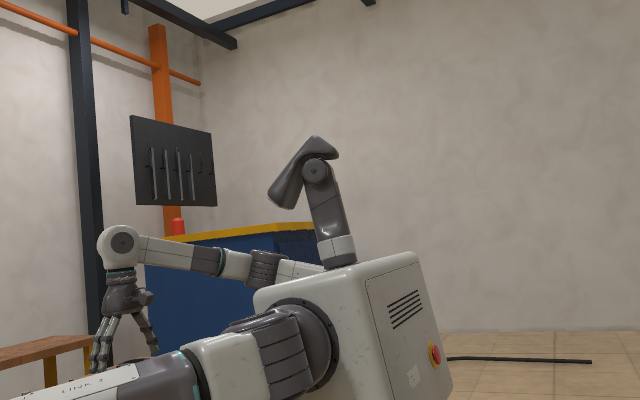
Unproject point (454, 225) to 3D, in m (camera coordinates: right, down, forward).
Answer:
(1.691, 0.321, 6.139)

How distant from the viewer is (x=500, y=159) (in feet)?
19.432

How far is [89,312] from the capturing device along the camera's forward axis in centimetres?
544.9

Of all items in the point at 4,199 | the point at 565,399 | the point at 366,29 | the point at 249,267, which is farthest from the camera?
the point at 366,29

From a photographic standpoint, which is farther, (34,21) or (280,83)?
(280,83)

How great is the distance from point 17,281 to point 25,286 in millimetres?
99

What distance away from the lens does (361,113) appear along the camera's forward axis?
672.5 centimetres

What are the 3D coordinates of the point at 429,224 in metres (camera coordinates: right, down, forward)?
(1.407, 0.315, 6.277)

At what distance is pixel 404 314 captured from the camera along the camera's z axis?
2.565ft

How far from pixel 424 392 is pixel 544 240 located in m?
5.505

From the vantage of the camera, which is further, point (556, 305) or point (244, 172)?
point (244, 172)

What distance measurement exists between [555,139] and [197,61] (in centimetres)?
551.2

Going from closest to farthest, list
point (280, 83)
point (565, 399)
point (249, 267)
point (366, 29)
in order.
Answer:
point (249, 267) < point (565, 399) < point (366, 29) < point (280, 83)

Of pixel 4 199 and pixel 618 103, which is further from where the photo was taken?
pixel 618 103

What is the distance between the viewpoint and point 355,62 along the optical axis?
678.4 cm

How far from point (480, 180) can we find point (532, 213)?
2.333 feet

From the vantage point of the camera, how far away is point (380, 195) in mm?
6574

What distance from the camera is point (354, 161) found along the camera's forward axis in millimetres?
6751

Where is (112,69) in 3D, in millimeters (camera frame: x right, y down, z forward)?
(-2716, -1708, 6393)

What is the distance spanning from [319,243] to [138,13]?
717.9 cm

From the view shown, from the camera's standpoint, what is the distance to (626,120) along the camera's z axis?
536.5 cm

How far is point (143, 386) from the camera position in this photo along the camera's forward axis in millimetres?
505

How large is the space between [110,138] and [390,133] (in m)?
3.625
